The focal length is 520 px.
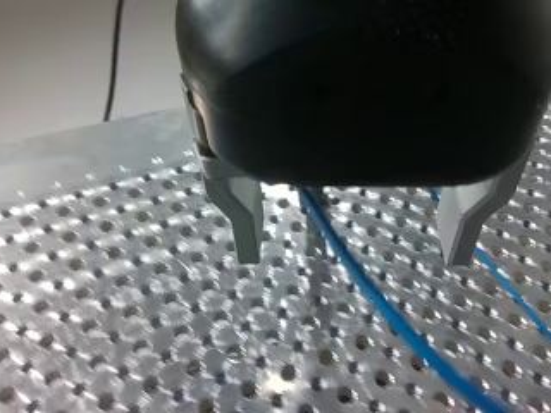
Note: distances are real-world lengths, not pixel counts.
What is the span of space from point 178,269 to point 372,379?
118 millimetres

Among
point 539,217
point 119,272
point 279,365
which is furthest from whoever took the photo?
point 539,217

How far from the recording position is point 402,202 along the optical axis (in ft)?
1.045

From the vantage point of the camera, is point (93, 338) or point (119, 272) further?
point (119, 272)

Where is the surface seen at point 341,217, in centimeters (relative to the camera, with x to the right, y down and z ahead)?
(4.0, 0.7, 31.1)

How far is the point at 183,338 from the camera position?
260mm

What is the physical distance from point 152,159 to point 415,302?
0.615 feet

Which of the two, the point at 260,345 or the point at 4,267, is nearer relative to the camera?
the point at 260,345

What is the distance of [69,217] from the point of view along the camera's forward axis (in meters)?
0.311

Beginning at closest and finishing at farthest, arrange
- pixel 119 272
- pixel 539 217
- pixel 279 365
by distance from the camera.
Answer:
1. pixel 279 365
2. pixel 119 272
3. pixel 539 217

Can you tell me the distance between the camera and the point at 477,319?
0.866ft

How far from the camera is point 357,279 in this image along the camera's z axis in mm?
279

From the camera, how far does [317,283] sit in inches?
11.03

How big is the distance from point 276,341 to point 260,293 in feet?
0.096

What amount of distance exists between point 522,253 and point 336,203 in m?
0.112

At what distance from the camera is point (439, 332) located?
25.9 cm

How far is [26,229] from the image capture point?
0.306m

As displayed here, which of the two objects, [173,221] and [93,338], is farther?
[173,221]

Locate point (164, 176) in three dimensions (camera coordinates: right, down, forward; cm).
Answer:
(-6.9, -1.9, 33.4)

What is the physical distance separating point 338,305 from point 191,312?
0.247 ft

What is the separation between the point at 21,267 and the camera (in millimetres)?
289

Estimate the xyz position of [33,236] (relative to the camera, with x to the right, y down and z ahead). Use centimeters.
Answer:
(-13.4, 1.7, 30.2)

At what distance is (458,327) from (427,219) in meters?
0.072
